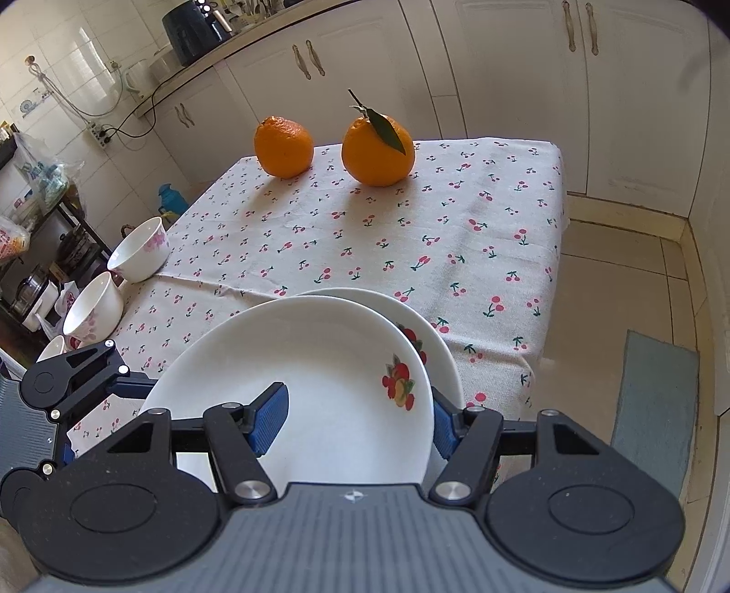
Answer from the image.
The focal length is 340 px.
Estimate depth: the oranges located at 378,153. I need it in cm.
Around 31.5 cm.

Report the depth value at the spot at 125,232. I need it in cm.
I'd estimate 151.5 cm.

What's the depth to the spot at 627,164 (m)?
It's 0.658 m away.

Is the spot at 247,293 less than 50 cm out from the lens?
yes

